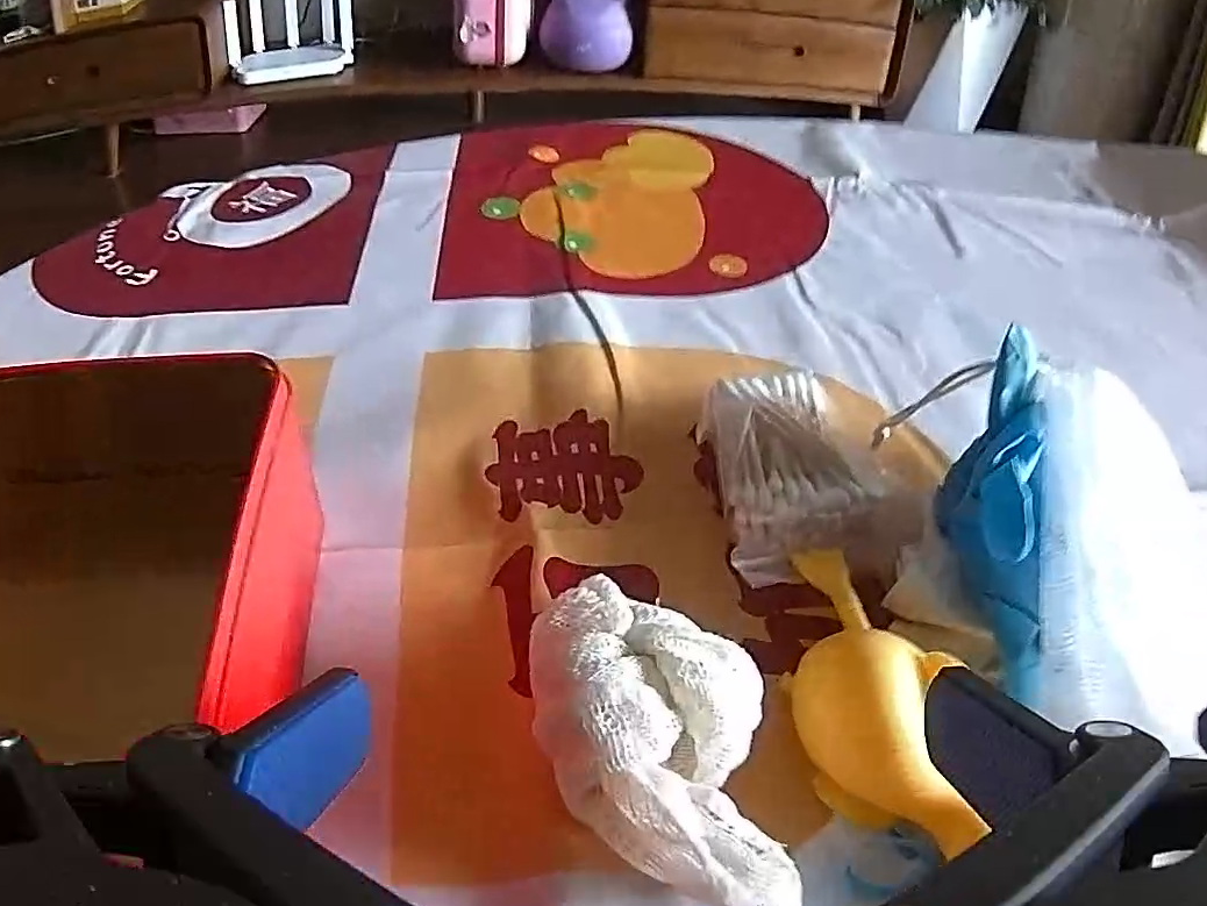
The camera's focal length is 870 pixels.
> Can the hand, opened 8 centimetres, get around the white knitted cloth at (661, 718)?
Yep.
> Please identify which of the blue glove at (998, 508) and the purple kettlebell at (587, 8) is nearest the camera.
blue glove
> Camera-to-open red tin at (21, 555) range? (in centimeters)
25.7
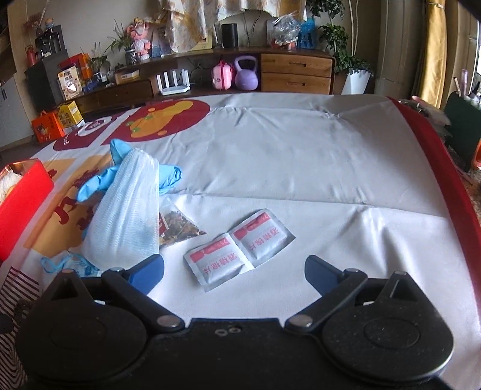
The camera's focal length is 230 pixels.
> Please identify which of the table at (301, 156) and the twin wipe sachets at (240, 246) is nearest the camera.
twin wipe sachets
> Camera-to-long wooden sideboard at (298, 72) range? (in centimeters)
133.1
